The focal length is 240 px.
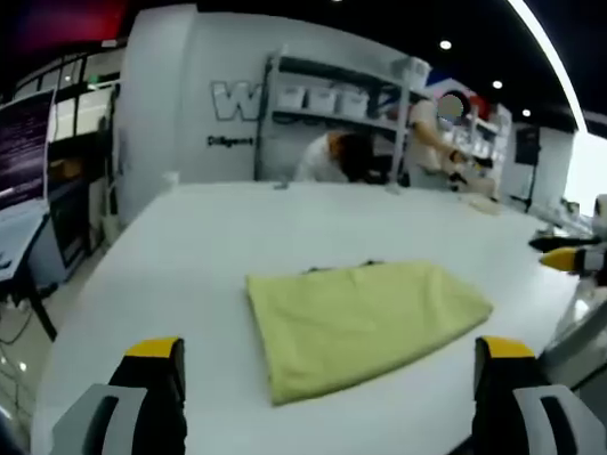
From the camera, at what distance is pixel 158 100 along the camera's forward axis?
1.942 m

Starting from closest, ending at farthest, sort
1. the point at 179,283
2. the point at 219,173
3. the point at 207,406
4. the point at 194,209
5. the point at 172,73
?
1. the point at 207,406
2. the point at 179,283
3. the point at 194,209
4. the point at 172,73
5. the point at 219,173

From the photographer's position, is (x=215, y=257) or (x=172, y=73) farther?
(x=172, y=73)

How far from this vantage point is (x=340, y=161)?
4.642 ft

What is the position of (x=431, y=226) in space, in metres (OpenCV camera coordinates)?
(0.448, -0.007, 0.767)

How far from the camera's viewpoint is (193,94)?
2217 millimetres

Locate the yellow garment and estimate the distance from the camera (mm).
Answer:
(358, 321), 311 mm

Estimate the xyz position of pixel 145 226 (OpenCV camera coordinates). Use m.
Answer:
(-0.445, -0.007, 0.575)

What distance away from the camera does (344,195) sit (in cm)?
106.9

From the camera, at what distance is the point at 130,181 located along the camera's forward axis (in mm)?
2082

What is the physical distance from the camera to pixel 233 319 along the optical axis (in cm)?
30.3

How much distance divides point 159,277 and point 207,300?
11.9 centimetres

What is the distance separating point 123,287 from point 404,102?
9.550 ft

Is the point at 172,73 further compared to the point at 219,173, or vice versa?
the point at 219,173

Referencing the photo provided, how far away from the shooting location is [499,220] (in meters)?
1.006

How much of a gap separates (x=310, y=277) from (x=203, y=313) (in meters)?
0.182

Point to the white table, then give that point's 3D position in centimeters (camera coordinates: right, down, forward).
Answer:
(187, 246), at (-25.5, 4.0, 48.9)

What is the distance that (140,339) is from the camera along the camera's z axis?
237mm

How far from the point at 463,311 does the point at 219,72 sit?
2.991 metres
